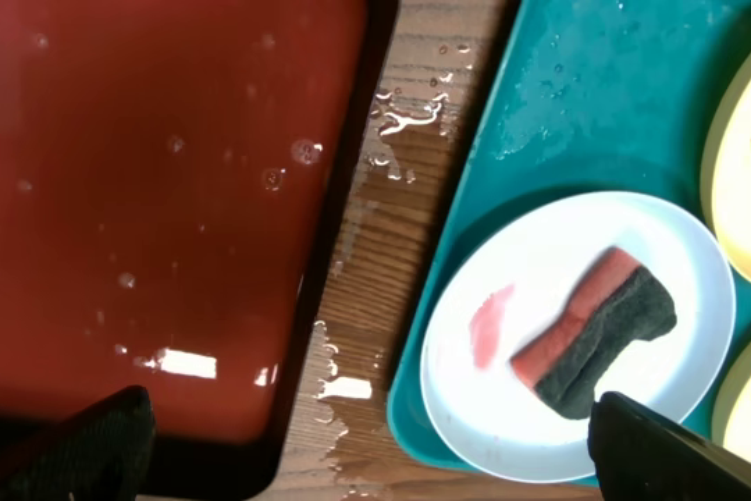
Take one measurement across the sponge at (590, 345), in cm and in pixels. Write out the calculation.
Actual size ≈ 8.8 cm
Endpoints: (542, 400), (652, 276)
Size in the image = √((652 − 542)² + (400 − 276)²) = 166 px
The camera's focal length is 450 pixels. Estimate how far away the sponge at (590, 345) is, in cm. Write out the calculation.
Distance from the camera = focal length × actual size / size in the image = 450 × 8.8 / 166 = 23.9 cm
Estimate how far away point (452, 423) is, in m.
0.276
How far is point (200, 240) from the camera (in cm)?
22.3
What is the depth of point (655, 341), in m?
0.280
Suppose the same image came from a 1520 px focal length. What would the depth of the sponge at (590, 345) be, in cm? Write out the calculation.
Distance from the camera = focal length × actual size / size in the image = 1520 × 8.8 / 166 = 80.6 cm
